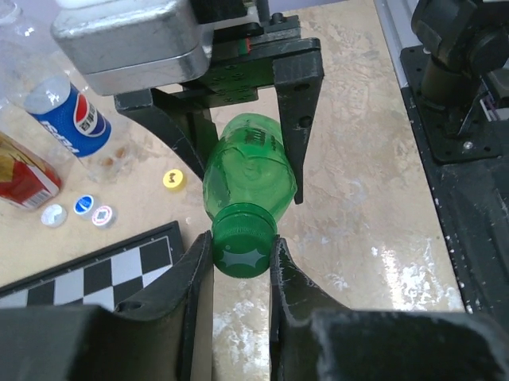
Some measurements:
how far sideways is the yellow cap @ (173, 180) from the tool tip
Left by 4.1 inches.
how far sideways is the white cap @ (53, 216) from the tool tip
Left by 10.7 inches.
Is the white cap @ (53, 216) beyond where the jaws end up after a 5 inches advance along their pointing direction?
Yes.
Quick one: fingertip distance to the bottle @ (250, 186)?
1.3 inches.
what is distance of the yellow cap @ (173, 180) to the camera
16.2 inches.
